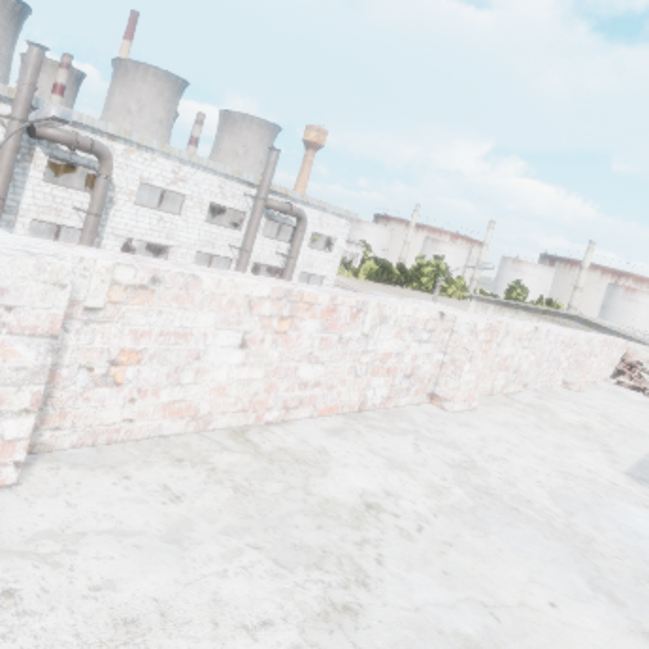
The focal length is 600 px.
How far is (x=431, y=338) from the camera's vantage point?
5103 mm

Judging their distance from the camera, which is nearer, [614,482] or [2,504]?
[2,504]

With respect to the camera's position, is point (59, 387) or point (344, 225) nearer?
point (59, 387)

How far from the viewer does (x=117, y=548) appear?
197 cm

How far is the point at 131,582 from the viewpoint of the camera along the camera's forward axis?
1.84m

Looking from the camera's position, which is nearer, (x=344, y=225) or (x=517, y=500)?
(x=517, y=500)

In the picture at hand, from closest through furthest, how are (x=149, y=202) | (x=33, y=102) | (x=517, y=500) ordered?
(x=517, y=500)
(x=33, y=102)
(x=149, y=202)

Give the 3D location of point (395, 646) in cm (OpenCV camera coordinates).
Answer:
(19, 95, 202)

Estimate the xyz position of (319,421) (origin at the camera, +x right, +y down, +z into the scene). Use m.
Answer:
(-0.06, 0.59, 3.96)

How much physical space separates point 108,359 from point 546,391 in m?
6.98

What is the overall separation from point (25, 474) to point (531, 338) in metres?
6.26

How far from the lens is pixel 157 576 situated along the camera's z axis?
1.91 meters

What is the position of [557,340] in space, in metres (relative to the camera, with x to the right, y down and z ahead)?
(2.96, 0.14, 8.40)

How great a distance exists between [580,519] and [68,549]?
2.92 meters

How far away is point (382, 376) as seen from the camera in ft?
15.1

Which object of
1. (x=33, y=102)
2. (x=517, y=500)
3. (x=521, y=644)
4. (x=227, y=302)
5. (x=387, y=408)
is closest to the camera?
(x=521, y=644)

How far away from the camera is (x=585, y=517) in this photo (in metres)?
3.84

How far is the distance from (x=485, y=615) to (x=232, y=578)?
3.09 ft

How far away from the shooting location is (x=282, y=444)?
335 cm

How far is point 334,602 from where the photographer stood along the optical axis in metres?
2.12

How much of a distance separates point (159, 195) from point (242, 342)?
4867 cm

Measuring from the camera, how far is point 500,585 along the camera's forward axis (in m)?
2.65

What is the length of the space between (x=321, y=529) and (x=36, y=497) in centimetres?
111
